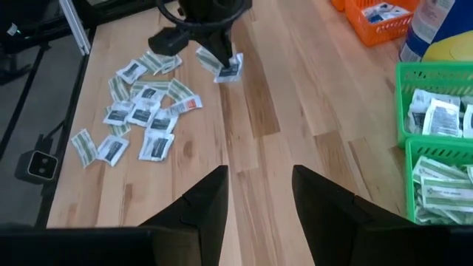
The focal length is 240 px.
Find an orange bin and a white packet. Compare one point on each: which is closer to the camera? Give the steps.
Orange bin: pixel (378, 32), depth ≈ 38.7 cm
White packet: pixel (114, 145), depth ≈ 43.2 cm
Comparison: 38.7 < 43.2
Closer to the camera: orange bin
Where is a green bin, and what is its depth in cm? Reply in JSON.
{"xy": [444, 77], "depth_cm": 31.7}
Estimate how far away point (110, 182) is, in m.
0.398
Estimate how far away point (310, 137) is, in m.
0.358
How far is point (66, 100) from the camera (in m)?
0.525
